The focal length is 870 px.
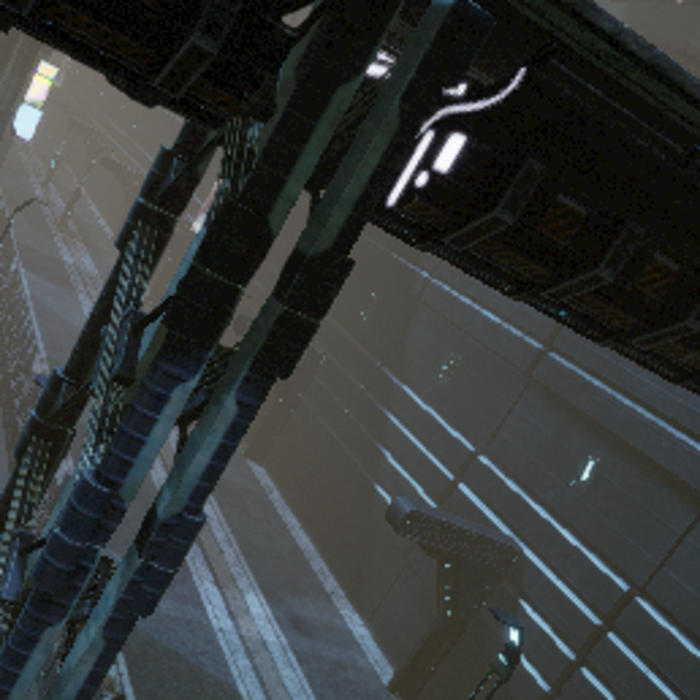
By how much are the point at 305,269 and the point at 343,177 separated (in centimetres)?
89

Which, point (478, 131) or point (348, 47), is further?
point (478, 131)

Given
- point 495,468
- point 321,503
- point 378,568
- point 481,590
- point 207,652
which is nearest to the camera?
point 207,652

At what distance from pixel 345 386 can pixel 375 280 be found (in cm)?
404

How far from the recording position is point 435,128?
27.4ft

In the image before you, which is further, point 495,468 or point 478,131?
point 495,468

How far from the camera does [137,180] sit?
56167mm

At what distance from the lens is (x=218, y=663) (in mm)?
18880

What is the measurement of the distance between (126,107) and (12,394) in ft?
171

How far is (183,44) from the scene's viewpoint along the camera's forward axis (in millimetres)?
6550

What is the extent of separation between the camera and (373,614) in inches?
991

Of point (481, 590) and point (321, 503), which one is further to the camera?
point (321, 503)

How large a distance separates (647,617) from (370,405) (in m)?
11.7

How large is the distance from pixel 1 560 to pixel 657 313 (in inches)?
305

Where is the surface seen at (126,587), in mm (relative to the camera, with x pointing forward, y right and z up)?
(8667, -2343, -2484)

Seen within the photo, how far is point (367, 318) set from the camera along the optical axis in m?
31.0

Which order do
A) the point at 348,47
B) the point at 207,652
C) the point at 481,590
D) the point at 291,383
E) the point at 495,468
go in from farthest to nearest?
the point at 291,383
the point at 495,468
the point at 481,590
the point at 207,652
the point at 348,47

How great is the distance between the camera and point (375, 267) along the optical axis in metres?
31.4

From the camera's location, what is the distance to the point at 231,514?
88.1 feet

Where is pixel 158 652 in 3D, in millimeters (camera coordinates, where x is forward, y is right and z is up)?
(17914, -4129, -6518)

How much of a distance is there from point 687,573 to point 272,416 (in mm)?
16424

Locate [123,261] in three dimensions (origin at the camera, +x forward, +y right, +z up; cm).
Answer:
(981, -265, 102)

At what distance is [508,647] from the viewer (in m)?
14.9
